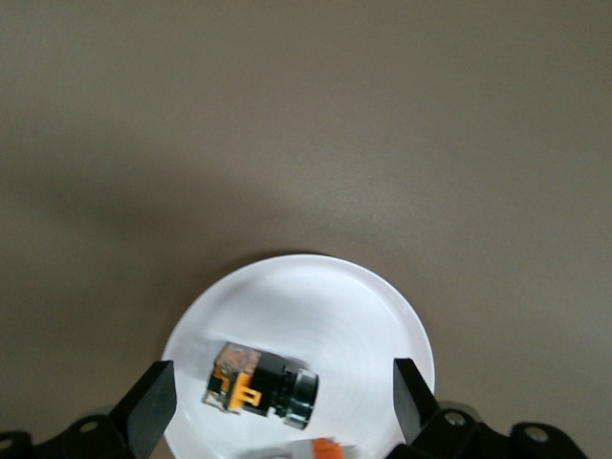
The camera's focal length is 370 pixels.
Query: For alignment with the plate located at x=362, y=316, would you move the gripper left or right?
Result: Right.
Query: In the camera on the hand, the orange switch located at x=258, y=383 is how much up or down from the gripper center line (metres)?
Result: Down: 0.039 m.
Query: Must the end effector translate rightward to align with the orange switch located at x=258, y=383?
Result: No.
